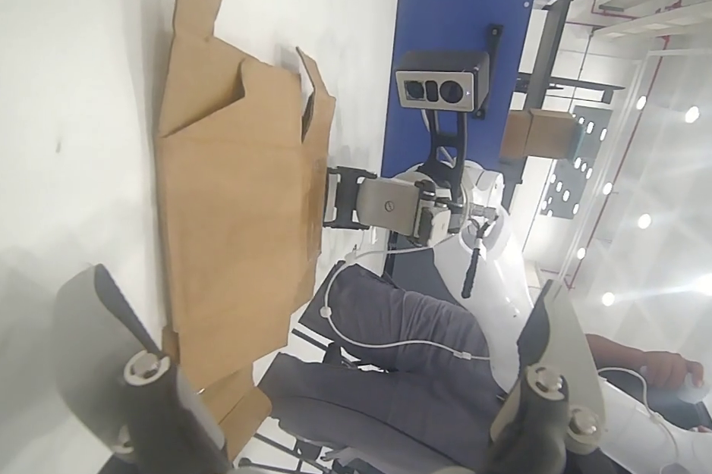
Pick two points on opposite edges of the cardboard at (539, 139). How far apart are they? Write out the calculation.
Physical span ≈ 8.9 cm
Opposite edges: (539, 156), (540, 109)
Span in the image = √((540 − 539)² + (156 − 109)²) = 47 px
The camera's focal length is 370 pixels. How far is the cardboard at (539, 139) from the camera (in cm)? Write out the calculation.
Depth = focal length × physical span / span in the image = 370 × 8.9 / 47 = 70.1 cm
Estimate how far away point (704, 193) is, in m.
4.776
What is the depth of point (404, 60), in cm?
27.4
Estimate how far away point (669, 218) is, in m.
5.190
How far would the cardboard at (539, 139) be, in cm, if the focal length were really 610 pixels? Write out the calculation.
Depth = focal length × physical span / span in the image = 610 × 8.9 / 47 = 115.5 cm
